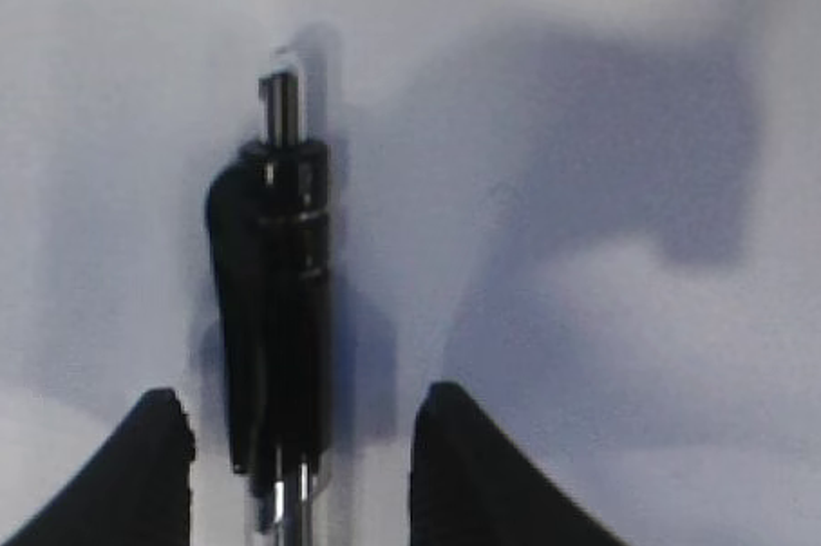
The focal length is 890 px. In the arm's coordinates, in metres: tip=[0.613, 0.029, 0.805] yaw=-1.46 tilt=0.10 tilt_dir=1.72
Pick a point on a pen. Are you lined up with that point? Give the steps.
Pen: pixel (286, 297)
Going straight down, the gripper lands at: (293, 412)
Error right in the image ~ -0.001 m
Error up in the image ~ 0.019 m
Image right, in the arm's axes = (cos(yaw), sin(yaw)) = (cos(-1.46), sin(-1.46)) = (0.111, -0.994)
Image up, in the arm's axes = (-sin(yaw), cos(yaw)) = (0.994, 0.111)
Move = error right * image right + error up * image up = -0.001 * (0.111, -0.994) + 0.019 * (0.994, 0.111) = (0.019, 0.003) m
New position = tip + move = (0.613, 0.029) + (0.019, 0.003) = (0.632, 0.032) m
Distance to move = sqrt(0.019**2 + 0.003**2) = 0.019 m
Lined up (within 0.02 m)? 0.019 < 0.02, so yes
